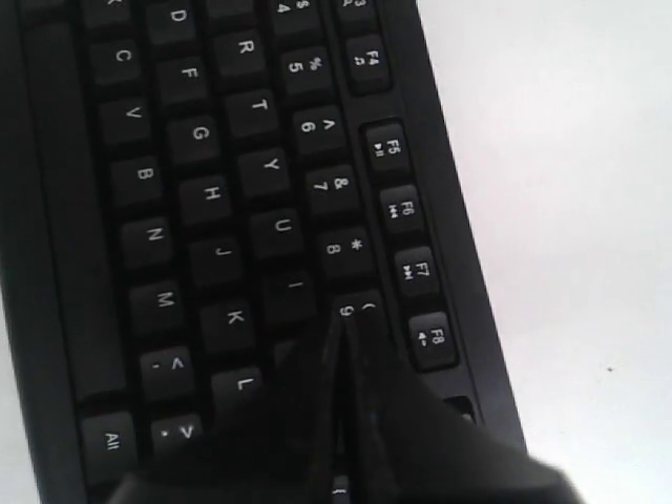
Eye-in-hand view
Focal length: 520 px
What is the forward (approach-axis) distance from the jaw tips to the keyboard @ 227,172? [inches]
Around 2.0 in to go.
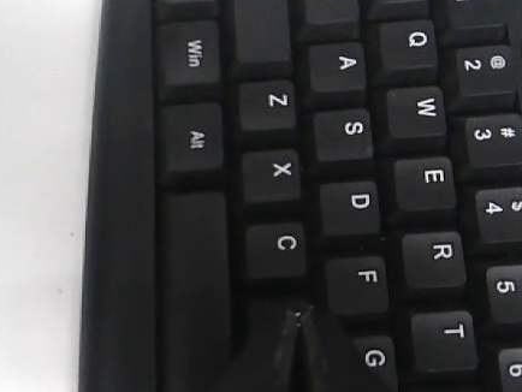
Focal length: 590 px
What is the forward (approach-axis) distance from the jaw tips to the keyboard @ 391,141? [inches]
Around 1.8 in to go.
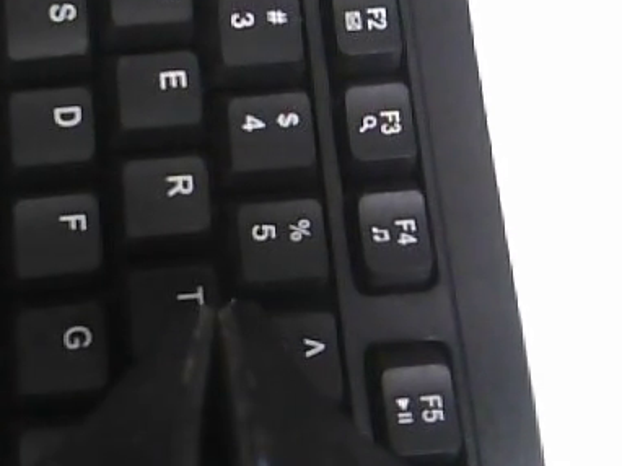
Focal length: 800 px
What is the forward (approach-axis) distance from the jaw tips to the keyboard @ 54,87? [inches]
Around 1.4 in to go.
